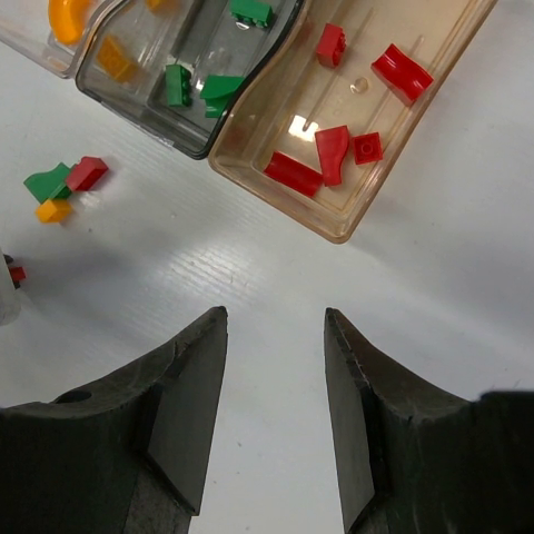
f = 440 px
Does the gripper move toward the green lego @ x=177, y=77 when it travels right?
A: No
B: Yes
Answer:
A
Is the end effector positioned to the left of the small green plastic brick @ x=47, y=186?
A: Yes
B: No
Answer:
B
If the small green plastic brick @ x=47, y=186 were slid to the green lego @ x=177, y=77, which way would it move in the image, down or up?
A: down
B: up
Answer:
B
